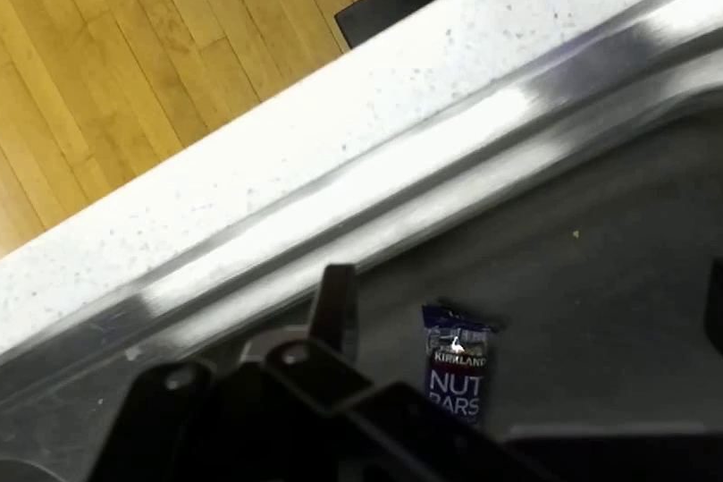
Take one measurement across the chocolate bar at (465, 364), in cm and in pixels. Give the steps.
Physical size ≈ 3.8 cm
Edges: (426, 359), (488, 368)
Size in pixels = √((488 − 426)² + (368 − 359)²) = 63 px
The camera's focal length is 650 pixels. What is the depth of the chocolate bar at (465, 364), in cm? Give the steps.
Distance from the camera = focal length × physical size / size in pixels = 650 × 3.8 / 63 = 39.2 cm
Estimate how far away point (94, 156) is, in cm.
129.3
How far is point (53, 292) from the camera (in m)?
0.309
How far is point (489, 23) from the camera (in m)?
0.251
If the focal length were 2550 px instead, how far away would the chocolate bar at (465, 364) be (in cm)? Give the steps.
Distance from the camera = focal length × physical size / size in pixels = 2550 × 3.8 / 63 = 153.8 cm
